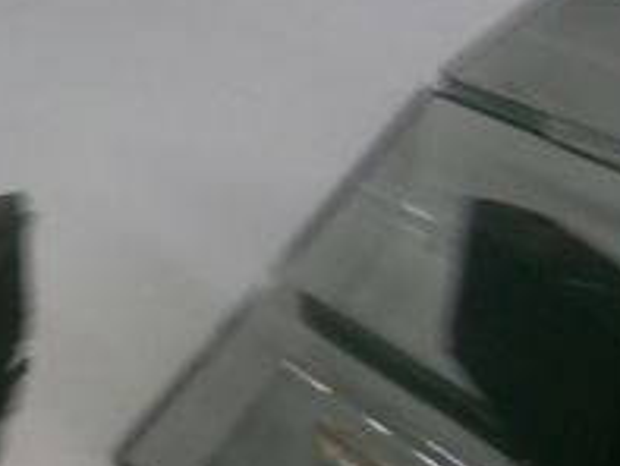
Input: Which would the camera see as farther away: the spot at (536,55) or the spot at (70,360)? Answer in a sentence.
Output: The spot at (536,55) is further.
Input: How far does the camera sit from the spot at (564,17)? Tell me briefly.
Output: Looks like 0.265 m.
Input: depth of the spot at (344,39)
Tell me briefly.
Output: Close to 0.266 m.
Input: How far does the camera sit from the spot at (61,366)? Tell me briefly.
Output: Somewhere near 0.195 m.
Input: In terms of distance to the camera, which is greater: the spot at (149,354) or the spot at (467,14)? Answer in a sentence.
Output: The spot at (467,14) is further.
